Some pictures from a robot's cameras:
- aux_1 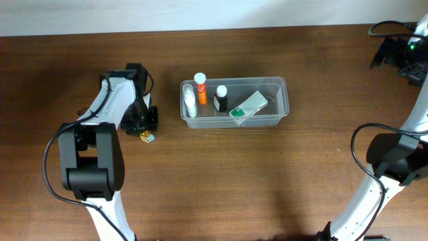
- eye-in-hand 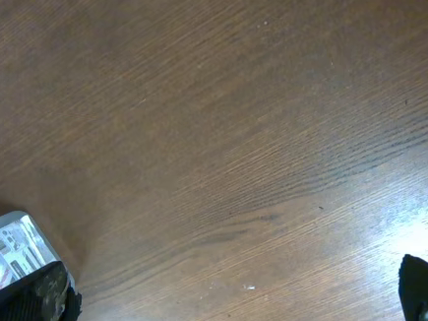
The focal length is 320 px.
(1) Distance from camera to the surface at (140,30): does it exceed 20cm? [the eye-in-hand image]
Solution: yes
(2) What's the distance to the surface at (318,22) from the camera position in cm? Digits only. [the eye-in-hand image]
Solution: 28.7
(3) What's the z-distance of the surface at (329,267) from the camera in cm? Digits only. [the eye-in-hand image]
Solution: 33.1
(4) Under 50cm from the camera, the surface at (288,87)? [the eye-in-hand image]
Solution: yes
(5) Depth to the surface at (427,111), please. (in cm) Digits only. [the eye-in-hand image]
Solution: 29.0
